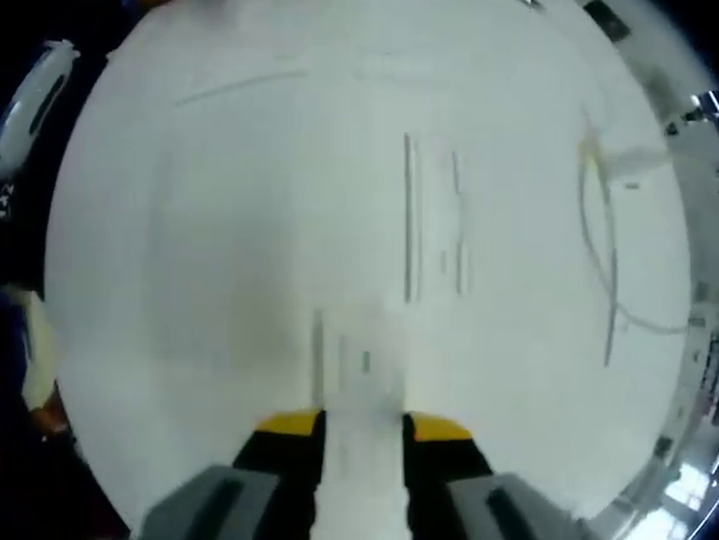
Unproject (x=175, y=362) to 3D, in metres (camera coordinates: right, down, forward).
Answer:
(-0.117, 0.056, 0.129)

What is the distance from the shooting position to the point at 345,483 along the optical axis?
0.139 metres

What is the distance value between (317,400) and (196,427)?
9.1 centimetres

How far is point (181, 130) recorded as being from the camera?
133mm

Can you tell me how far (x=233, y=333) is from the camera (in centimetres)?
13.5

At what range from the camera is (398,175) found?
0.150 metres

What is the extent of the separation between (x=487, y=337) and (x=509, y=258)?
0.179 feet

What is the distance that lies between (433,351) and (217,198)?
0.521 ft

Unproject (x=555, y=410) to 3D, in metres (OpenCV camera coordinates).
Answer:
(0.178, 0.123, 0.162)

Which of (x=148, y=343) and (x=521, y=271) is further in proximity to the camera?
(x=521, y=271)

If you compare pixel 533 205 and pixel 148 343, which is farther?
pixel 533 205

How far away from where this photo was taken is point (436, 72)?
15.7 centimetres

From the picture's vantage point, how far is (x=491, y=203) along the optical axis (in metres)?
0.157

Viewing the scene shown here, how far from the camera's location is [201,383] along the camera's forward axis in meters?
0.131

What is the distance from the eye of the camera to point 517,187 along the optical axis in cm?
16.1

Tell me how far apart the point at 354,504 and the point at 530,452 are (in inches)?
6.45

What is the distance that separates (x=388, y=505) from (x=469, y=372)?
127 millimetres

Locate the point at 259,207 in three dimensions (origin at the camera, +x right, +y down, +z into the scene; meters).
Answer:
(-0.057, -0.036, 0.139)

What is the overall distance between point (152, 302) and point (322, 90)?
17.7 cm

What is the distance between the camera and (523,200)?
16.1 centimetres
